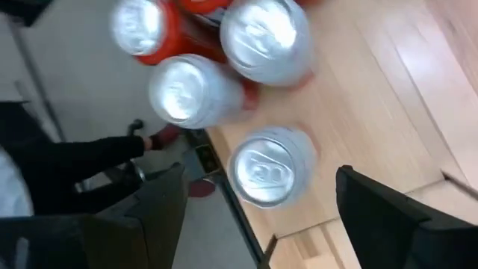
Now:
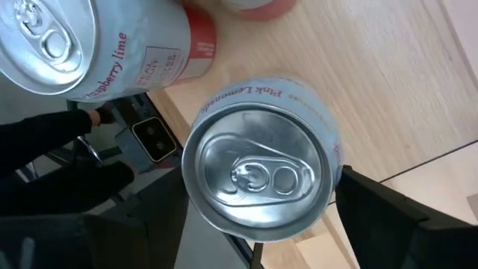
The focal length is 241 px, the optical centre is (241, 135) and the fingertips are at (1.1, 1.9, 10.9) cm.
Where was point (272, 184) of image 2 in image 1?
[270, 177]
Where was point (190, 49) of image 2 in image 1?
[242, 106]
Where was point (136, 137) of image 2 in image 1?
[196, 155]
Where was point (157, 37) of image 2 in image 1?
[227, 100]
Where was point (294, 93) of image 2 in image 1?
[289, 137]
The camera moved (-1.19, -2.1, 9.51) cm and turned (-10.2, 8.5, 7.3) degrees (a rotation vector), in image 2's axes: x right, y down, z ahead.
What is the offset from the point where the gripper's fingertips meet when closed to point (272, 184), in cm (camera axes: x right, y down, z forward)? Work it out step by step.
Same point in image 1: (270, 177)
Lens distortion: small
With the camera's turn undone = (270, 177) rotated by (10.2, -8.5, -7.3) degrees = (236, 132)
Parallax in y = 132 − 184 = -52 px
Pixels from centre = 132 − 135 = -3 px
Depth = (focal length × move down − pixels from centre × move ahead) ÷ parallax = (241 × (-2.1) − (-3) × 9.51) ÷ (-52) = (-506.1 − (-28.53)) ÷ (-52) = -477.57 ÷ (-52) = 9.2 cm
Right of the camera = (x − centre x) × depth ÷ focal length = (272 − 241) × 9.2 ÷ 241 = 1.2 cm
Down from the camera = (y − centre y) × depth ÷ focal length = (184 − 135) × 9.2 ÷ 241 = 1.9 cm
Offset = (right, down, depth) − fingertips = (1.2, 1.9, 9.2) − (1.1, 1.9, 10.9) = (0.1, 0.0, -1.7) cm
Between the fingers? yes
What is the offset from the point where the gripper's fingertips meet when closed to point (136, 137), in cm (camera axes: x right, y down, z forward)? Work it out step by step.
Same point in image 1: (196, 155)
Lens distortion: small
With the camera's turn undone = (196, 155) rotated by (10.2, -8.5, -7.3) degrees = (158, 120)
Parallax in x = 158 − 136 = 22 px
Pixels from centre = 158 − 241 = -83 px
Depth = (focal length × move right − pixels from centre × move ahead) ÷ parallax = (241 × (-1.19) − (-83) × 9.51) ÷ 22 = (-286.79 − (-789.33)) ÷ 22 = 502.54 ÷ 22 = 22.8 cm
Right of the camera = (x − centre x) × depth ÷ focal length = (136 − 241) × 22.8 ÷ 241 = -9.9 cm
Down from the camera = (y − centre y) × depth ÷ focal length = (137 − 135) × 22.8 ÷ 241 = 0.2 cm
Offset = (right, down, depth) − fingertips = (-9.9, 0.2, 22.8) − (1.1, 1.9, 10.9) = (-11.0, -1.7, 11.9) cm
Between the fingers? no
